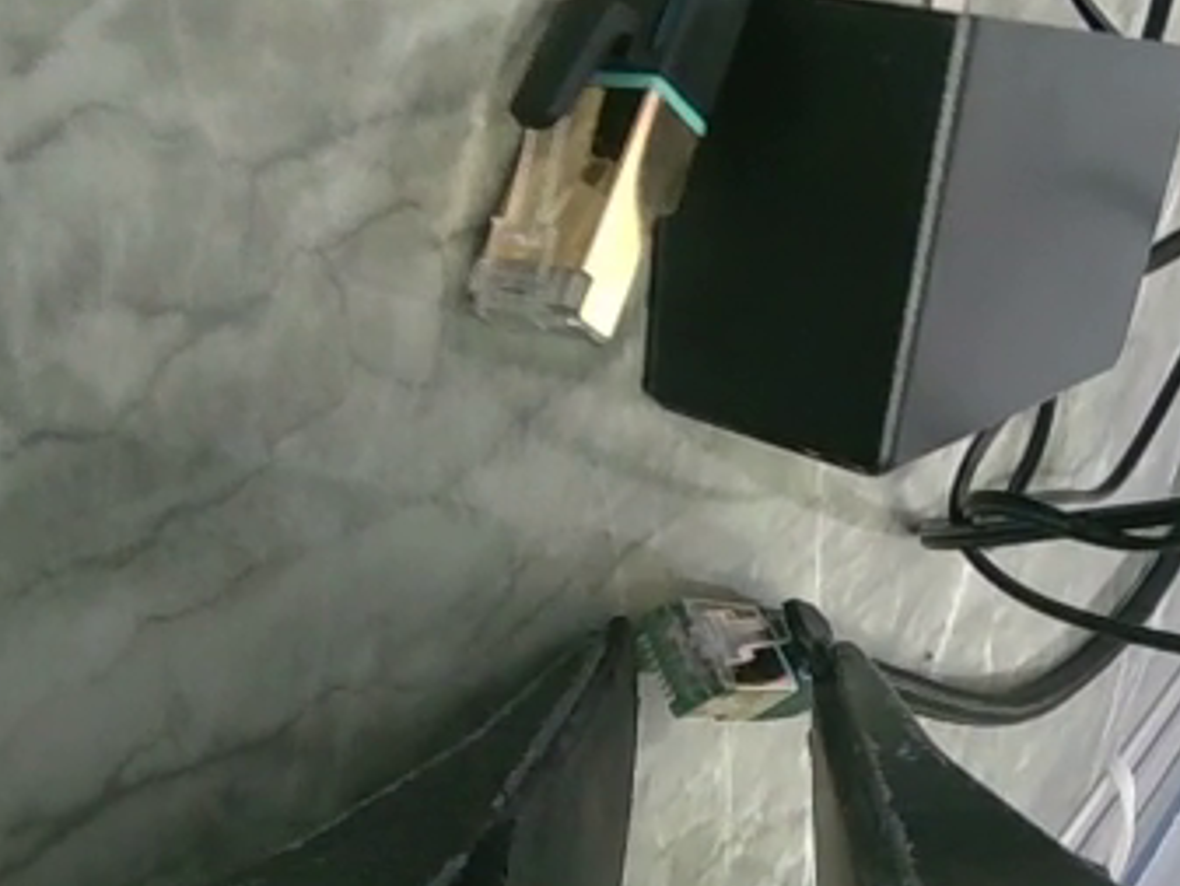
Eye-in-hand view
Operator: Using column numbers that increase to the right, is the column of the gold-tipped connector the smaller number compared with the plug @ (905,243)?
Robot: yes
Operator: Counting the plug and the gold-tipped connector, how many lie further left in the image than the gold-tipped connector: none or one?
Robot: none
